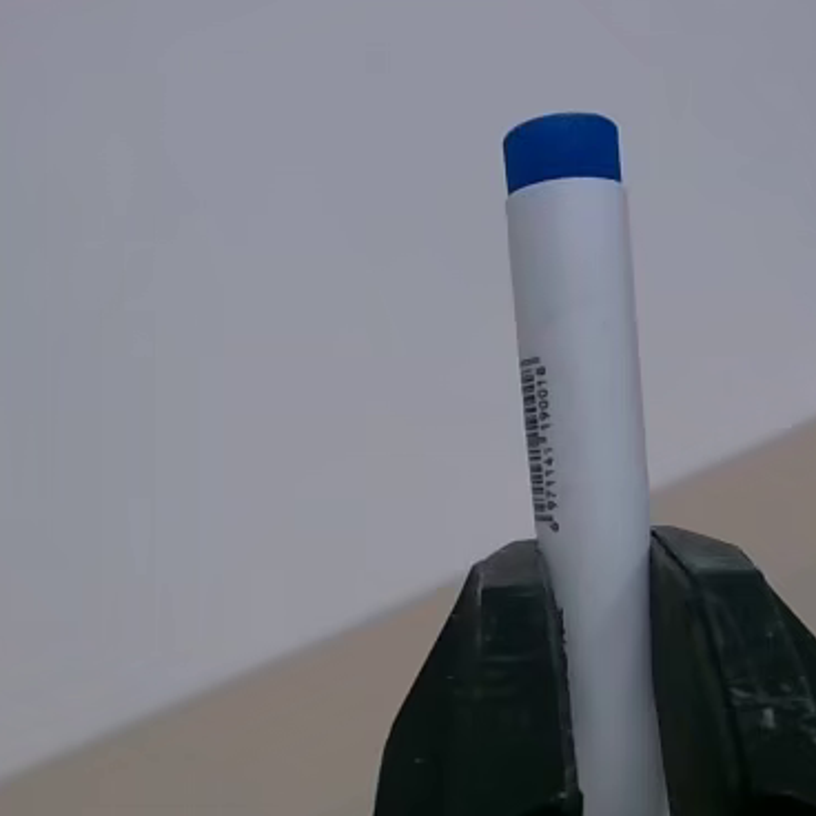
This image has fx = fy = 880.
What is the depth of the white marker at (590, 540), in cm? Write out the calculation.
Real span ≈ 1.2 cm
Endpoints: (540, 545), (648, 536)
Span in pixels = √((648 - 540)² + (545 - 536)²) = 108 px
Distance = focal length · real span / span in pixels = 880 · 1.2 / 108 = 9.8 cm
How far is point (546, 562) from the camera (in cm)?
9.1
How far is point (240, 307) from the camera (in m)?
0.53
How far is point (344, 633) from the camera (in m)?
0.55
